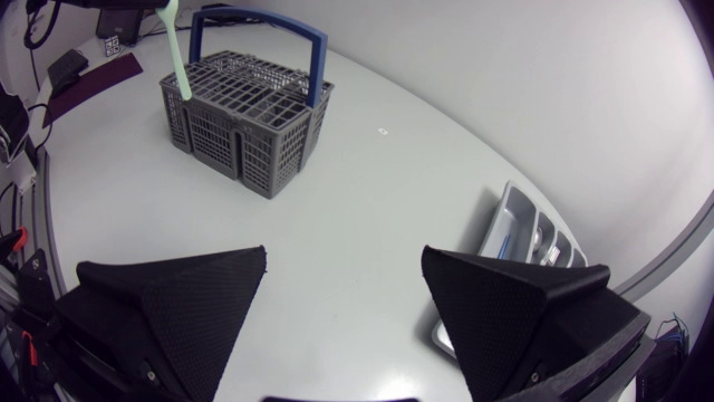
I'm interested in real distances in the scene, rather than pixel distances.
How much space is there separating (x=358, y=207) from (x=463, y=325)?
30.1 cm

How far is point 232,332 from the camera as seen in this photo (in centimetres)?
7.1

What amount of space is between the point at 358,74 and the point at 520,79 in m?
0.456

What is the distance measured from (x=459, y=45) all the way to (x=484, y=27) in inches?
3.62

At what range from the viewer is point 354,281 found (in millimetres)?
290

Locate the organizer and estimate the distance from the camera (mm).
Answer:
(524, 241), 361 mm

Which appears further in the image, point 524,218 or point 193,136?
point 524,218

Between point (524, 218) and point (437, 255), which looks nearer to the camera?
point (437, 255)

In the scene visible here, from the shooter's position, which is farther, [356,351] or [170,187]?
[170,187]

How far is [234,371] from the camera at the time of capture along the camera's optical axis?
185mm

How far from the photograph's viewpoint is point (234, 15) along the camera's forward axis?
0.233 meters

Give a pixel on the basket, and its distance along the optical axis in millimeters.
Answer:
[247, 112], 255 millimeters

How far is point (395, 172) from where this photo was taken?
43.8cm

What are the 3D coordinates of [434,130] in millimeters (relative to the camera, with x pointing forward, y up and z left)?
(587, 142, -215)

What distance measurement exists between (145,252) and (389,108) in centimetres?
57.1

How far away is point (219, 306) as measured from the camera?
64 millimetres

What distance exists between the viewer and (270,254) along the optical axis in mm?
284

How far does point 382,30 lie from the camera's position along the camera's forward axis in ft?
2.138

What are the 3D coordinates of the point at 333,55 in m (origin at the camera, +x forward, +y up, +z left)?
(0.751, 0.435, 0.046)
